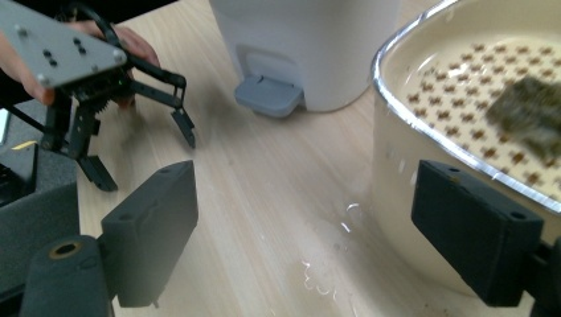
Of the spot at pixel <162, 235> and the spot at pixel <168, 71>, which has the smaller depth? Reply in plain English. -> The spot at pixel <162, 235> is nearer.
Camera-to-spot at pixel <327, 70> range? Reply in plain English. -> 258 mm from the camera.
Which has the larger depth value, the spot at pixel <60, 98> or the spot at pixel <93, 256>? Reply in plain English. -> the spot at pixel <60, 98>
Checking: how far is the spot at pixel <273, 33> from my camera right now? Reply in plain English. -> The spot at pixel <273, 33> sits about 242 mm away.
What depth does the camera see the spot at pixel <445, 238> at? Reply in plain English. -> Close to 78 mm.
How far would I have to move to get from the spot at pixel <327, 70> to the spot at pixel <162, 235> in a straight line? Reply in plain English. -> approx 227 mm
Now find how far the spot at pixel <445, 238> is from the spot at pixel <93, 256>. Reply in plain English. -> ~83 mm
